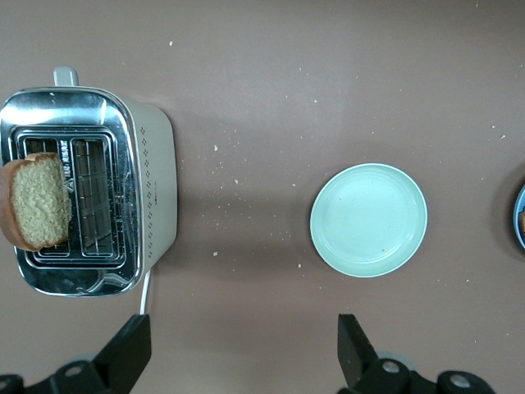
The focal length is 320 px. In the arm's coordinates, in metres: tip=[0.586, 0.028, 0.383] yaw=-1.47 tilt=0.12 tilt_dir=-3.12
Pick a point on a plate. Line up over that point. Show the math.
Plate: pixel (369, 217)
Where the gripper would land: (261, 189)
Offset right in the picture ≈ 0.187 m
Offset up in the picture ≈ -0.052 m
Picture right, in the arm's axes = (cos(yaw), sin(yaw)) = (cos(-1.47), sin(-1.47)) = (0.101, -0.995)
Picture up, in the arm's axes = (-sin(yaw), cos(yaw)) = (0.995, 0.101)
Move = offset right * picture right + offset up * picture up = 0.187 * (0.101, -0.995) + (-0.052) * (0.995, 0.101) = (-0.033, -0.191) m
New position = tip + move = (0.586, 0.028) + (-0.033, -0.191) = (0.553, -0.163) m
Length of the move = sqrt((-0.033)^2 + (-0.191)^2) = 0.194 m
Lined up before moving (within 0.02 m)? 0.194 >= 0.02, so no
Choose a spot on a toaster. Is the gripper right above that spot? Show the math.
Toaster: pixel (113, 144)
Where the gripper would land: (261, 189)
Offset right in the picture ≈ -0.158 m
Offset up in the picture ≈ 0.086 m
Picture right, in the arm's axes = (cos(yaw), sin(yaw)) = (cos(-1.47), sin(-1.47)) = (0.101, -0.995)
Picture up, in the arm's axes = (-sin(yaw), cos(yaw)) = (0.995, 0.101)
Move = offset right * picture right + offset up * picture up = -0.158 * (0.101, -0.995) + 0.086 * (0.995, 0.101) = (0.070, 0.166) m
New position = tip + move = (0.586, 0.028) + (0.070, 0.166) = (0.656, 0.194) m
Length of the move = sqrt(0.070^2 + 0.166^2) = 0.180 m
Lined up (within 0.02 m)? 0.180 >= 0.02, so no
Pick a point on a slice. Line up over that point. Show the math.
Slice: pixel (34, 194)
Where the gripper would land: (261, 189)
Offset right in the picture ≈ -0.242 m
Offset up in the picture ≈ 0.034 m
Picture right, in the arm's axes = (cos(yaw), sin(yaw)) = (cos(-1.47), sin(-1.47)) = (0.101, -0.995)
Picture up, in the arm's axes = (-sin(yaw), cos(yaw)) = (0.995, 0.101)
Move = offset right * picture right + offset up * picture up = -0.242 * (0.101, -0.995) + 0.034 * (0.995, 0.101) = (0.009, 0.244) m
New position = tip + move = (0.586, 0.028) + (0.009, 0.244) = (0.595, 0.272) m
Length of the move = sqrt(0.009^2 + 0.244^2) = 0.244 m
Lined up before moving (within 0.02 m)? 0.244 >= 0.02, so no
